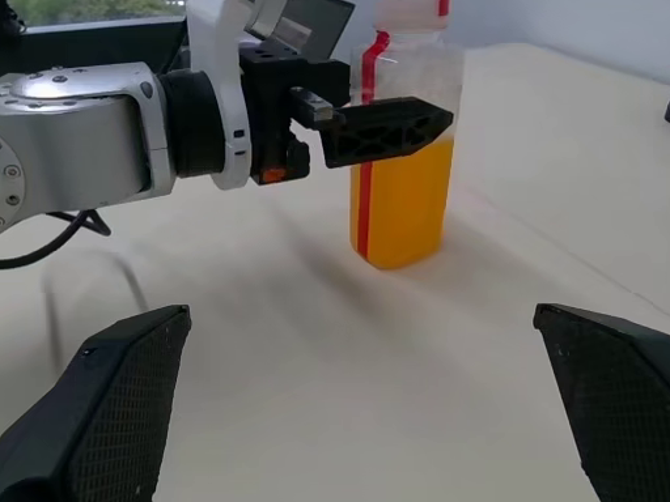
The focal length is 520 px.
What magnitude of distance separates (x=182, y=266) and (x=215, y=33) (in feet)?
0.546

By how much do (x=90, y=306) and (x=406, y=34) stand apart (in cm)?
24.3

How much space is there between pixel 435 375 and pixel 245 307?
0.386 ft

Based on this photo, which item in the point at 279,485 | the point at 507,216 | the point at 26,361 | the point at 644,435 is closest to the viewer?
the point at 644,435

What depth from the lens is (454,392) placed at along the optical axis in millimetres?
250

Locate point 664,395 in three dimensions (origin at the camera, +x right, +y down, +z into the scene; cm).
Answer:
(4.3, 1.9, 6.8)

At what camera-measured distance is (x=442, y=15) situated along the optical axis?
0.923ft

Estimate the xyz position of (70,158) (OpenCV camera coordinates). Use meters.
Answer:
(-0.115, -0.040, 0.218)

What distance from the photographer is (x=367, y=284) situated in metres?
0.325

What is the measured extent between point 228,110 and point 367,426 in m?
0.160

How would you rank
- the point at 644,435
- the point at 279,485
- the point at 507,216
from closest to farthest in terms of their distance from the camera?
the point at 644,435, the point at 279,485, the point at 507,216

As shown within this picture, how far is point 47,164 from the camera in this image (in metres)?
0.214

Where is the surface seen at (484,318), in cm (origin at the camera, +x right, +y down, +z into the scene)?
(8.6, 3.9, 29.8)

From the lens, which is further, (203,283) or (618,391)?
(203,283)

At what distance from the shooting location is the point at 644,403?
0.072 m

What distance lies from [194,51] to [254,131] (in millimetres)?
47

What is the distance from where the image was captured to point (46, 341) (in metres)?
0.282

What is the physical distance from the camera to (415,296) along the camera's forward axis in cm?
31.6

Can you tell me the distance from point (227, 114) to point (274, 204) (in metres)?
0.179

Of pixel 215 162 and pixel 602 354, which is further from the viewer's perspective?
pixel 215 162

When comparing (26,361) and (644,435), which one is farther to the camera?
(26,361)

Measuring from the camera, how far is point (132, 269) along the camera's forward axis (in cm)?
34.2

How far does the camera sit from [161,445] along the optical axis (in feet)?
0.274
